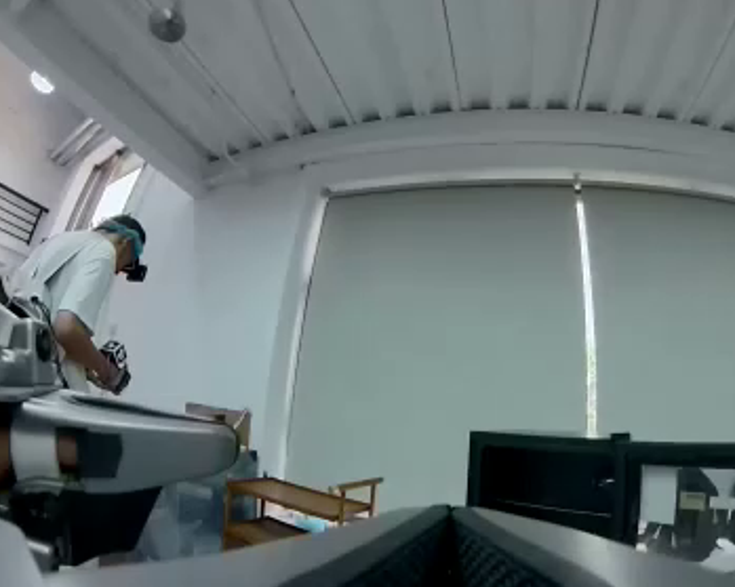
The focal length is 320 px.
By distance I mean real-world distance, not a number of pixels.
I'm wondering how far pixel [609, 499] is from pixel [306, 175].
approx. 2.39 m

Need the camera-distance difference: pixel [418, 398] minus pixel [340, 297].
approx. -0.41 m

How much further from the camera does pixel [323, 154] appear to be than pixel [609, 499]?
approx. 1.73 m

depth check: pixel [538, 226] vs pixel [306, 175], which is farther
pixel [306, 175]

